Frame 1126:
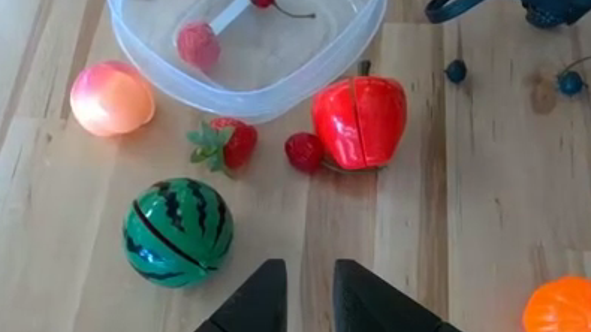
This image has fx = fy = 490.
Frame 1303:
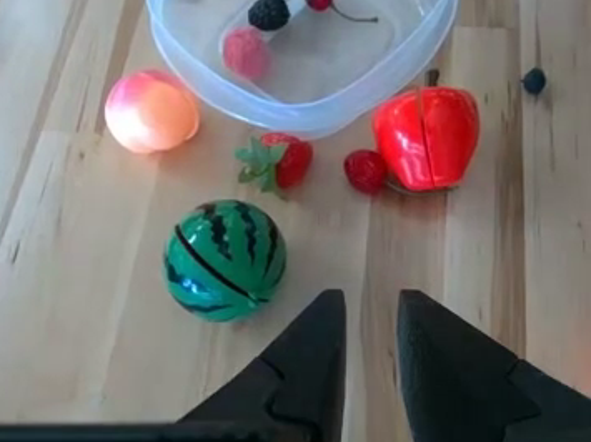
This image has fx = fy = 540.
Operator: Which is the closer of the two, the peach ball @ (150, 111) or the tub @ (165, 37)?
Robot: The peach ball
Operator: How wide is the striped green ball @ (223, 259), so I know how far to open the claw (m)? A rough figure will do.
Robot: 0.06 m
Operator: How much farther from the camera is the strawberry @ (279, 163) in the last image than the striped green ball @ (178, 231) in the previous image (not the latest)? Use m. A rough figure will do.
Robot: 0.05 m
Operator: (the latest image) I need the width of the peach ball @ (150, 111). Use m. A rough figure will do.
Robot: 0.05 m
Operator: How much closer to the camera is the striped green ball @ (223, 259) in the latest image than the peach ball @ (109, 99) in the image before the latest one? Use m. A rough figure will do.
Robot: 0.06 m
